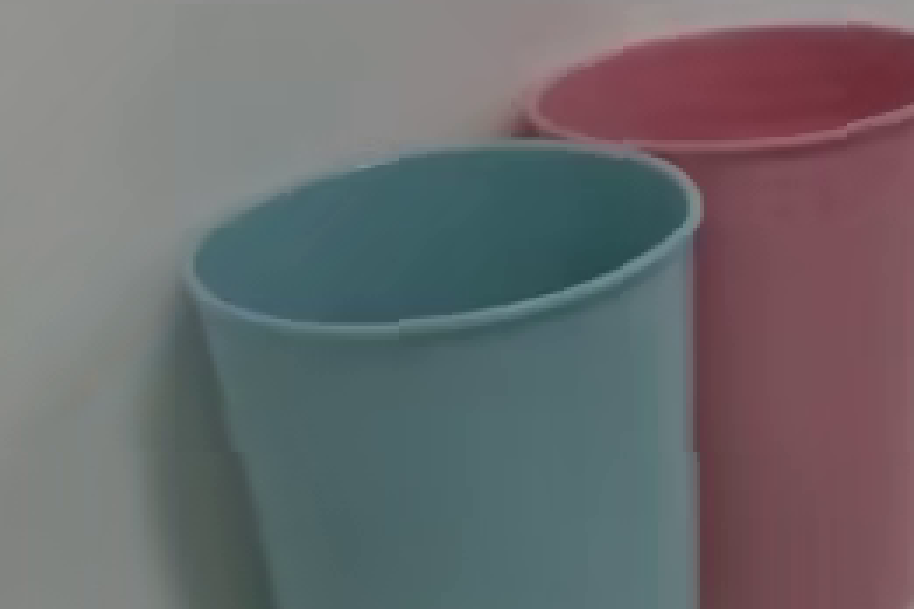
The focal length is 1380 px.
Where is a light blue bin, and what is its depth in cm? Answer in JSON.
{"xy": [457, 526], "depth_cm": 40.9}
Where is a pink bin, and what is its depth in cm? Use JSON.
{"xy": [782, 327], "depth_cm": 49.7}
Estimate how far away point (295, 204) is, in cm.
49.7
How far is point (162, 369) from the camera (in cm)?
48.9
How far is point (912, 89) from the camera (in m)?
0.547
